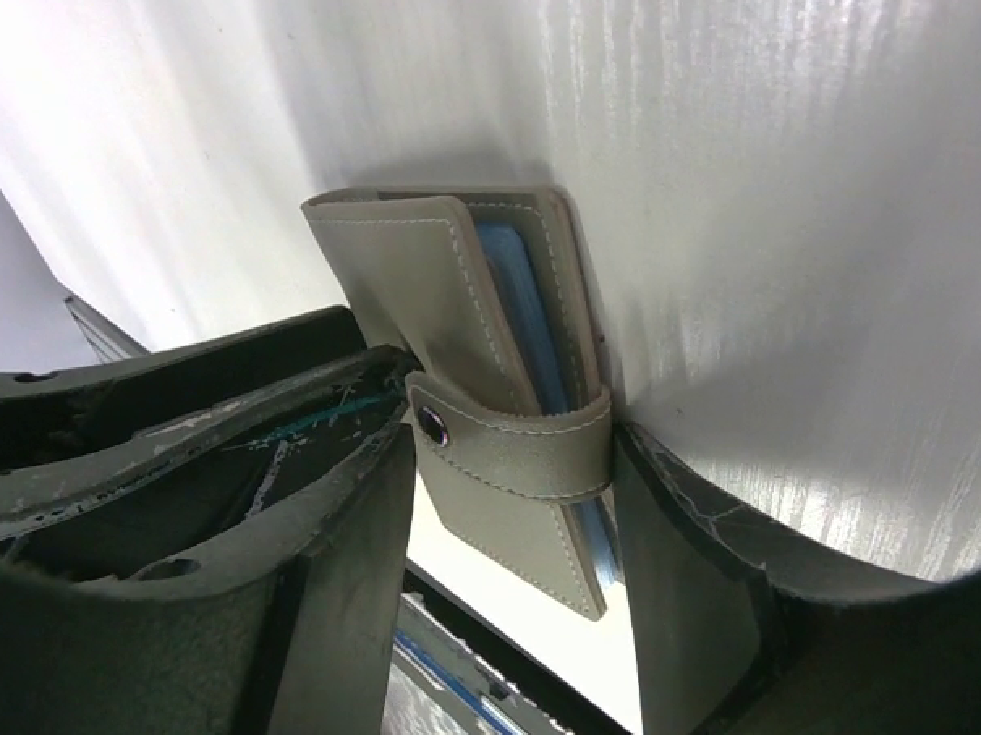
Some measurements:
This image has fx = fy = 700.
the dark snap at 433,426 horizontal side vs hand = left
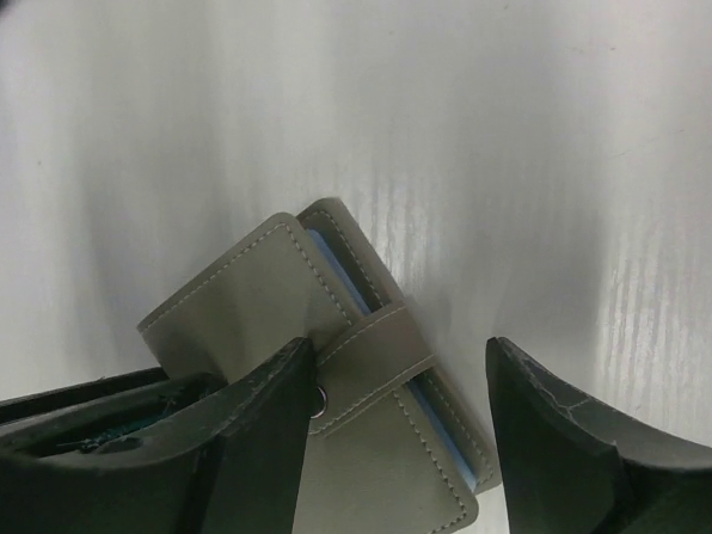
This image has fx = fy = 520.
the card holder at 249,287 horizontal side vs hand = left
